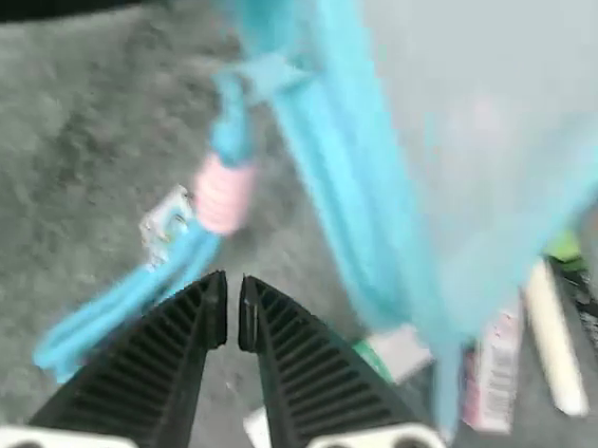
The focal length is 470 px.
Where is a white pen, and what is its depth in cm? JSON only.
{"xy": [556, 340], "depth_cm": 20.8}
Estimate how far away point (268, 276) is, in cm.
19.9
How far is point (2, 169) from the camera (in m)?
0.186
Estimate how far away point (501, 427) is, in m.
0.199
